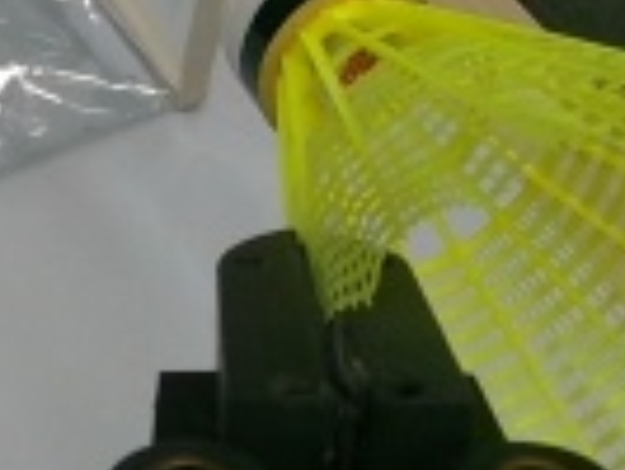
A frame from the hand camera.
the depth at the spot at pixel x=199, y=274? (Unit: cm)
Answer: 33.3 centimeters
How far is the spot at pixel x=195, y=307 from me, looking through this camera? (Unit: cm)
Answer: 32.6 centimeters
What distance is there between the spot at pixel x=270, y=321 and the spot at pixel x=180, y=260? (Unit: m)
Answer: 0.247 meters
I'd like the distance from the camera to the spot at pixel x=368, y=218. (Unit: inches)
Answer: 4.5 inches
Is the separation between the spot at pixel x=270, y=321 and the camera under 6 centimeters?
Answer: no
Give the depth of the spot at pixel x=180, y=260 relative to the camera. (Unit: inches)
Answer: 13.1 inches
